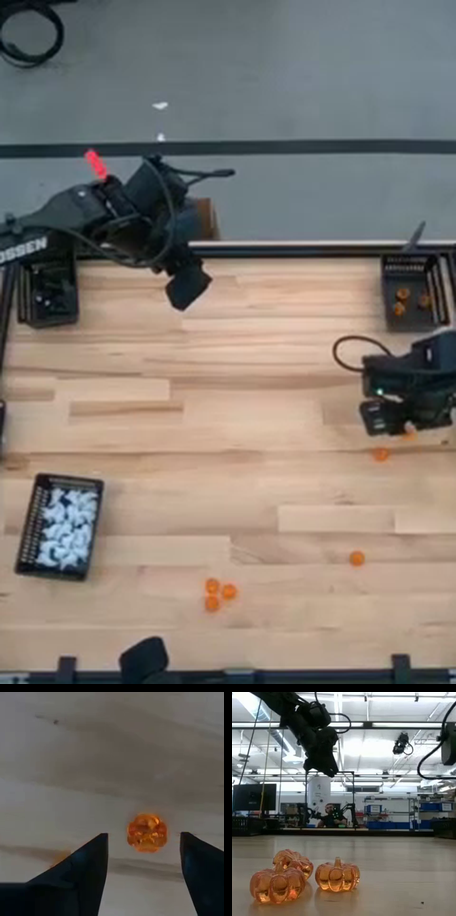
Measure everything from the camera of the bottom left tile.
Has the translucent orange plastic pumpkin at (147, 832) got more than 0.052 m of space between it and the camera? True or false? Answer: True.
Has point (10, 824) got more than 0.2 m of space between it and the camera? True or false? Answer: False.
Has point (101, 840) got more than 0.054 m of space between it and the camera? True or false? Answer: True.
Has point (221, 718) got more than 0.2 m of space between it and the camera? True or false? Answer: False.
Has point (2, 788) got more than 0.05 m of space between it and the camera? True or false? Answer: True.
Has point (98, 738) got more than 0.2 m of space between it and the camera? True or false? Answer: False.
